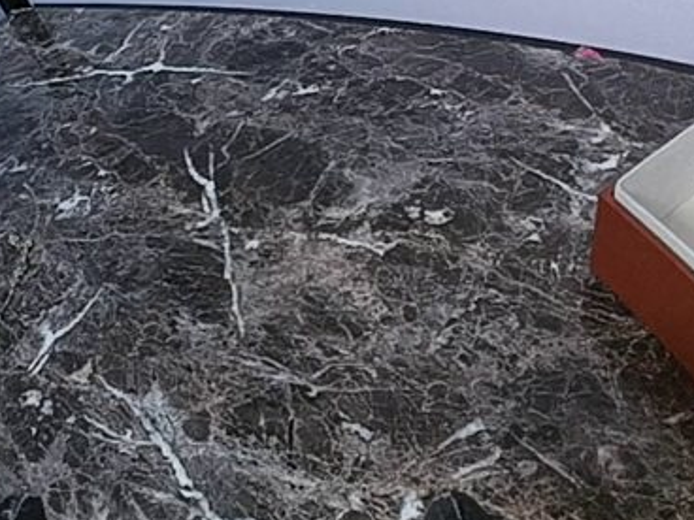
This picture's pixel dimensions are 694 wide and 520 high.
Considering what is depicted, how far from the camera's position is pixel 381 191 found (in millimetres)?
384

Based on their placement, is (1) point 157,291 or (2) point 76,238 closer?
(1) point 157,291

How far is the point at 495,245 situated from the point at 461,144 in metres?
0.082

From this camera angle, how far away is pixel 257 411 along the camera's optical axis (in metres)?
0.312

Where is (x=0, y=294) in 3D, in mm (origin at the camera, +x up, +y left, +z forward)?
(-27, 235, 397)

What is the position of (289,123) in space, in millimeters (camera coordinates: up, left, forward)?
(95, 39, 442)

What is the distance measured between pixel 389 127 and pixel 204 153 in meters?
0.131

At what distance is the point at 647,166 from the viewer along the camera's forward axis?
0.275 meters

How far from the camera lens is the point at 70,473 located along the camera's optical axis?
307mm

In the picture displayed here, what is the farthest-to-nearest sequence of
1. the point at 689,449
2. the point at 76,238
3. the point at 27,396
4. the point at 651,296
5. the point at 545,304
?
1. the point at 76,238
2. the point at 27,396
3. the point at 545,304
4. the point at 651,296
5. the point at 689,449

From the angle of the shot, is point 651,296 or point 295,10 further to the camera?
point 295,10

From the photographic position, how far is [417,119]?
41.6cm

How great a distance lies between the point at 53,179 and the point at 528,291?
358 mm

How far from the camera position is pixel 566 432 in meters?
0.274

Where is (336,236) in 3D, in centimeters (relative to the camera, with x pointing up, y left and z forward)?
(1.3, 0.6, 37.0)

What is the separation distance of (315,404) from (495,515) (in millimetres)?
102

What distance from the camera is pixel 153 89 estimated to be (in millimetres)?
508

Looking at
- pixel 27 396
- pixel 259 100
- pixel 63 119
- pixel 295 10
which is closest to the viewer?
pixel 27 396

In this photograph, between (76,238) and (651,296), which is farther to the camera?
(76,238)

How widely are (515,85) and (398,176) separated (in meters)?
0.109

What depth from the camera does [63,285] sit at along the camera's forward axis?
0.392 metres

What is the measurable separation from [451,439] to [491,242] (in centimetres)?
11.3

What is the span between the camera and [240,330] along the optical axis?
0.345 m
